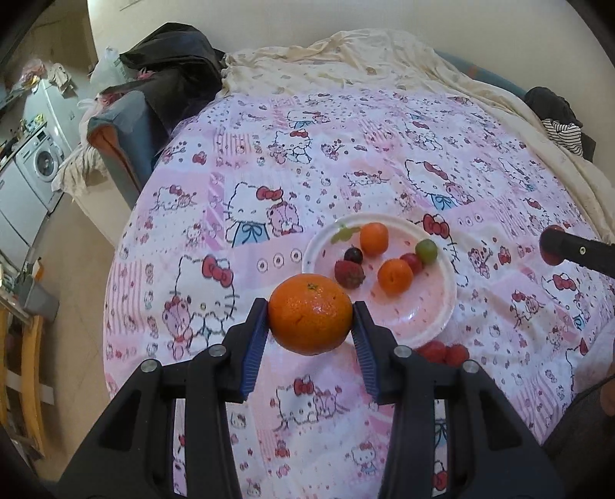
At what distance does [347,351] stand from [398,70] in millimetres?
1302

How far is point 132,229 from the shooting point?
0.922 feet

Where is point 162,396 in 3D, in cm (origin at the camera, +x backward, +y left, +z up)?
(-5.5, 4.9, -5.0)

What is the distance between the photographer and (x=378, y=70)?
913 millimetres

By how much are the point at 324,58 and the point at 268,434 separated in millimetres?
1467

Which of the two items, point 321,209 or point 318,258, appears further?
point 321,209

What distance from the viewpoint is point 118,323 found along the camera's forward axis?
222 millimetres

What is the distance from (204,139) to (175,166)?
95 mm

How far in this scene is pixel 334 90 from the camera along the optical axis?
72.0 cm

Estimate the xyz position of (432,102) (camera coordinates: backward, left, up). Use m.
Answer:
(-0.684, -0.466, 0.544)

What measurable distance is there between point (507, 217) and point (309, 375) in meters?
0.425

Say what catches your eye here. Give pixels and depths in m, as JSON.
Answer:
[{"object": "red lychee-like fruit", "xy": [348, 273], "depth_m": 0.275}, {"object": "green grape", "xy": [427, 251], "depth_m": 0.284}]

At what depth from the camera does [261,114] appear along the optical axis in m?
0.584

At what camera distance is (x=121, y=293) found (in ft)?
0.785

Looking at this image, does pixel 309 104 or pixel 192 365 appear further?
pixel 309 104

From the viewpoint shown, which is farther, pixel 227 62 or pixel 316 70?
pixel 227 62

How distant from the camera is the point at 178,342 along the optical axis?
9.24 inches

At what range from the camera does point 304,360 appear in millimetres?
220
